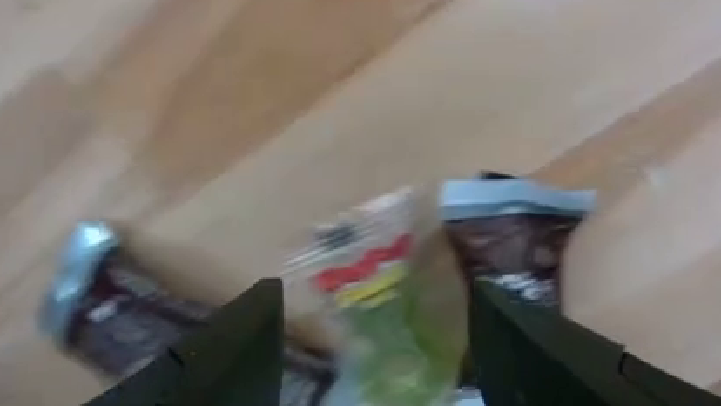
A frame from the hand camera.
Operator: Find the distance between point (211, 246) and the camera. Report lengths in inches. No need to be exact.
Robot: 6 in
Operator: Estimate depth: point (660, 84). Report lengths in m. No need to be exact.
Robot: 0.14 m
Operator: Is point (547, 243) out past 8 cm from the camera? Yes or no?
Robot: yes
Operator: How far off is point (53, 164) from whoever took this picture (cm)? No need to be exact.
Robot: 13 cm
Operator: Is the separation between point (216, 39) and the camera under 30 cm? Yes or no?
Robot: yes
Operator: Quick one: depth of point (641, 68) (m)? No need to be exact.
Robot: 0.13 m
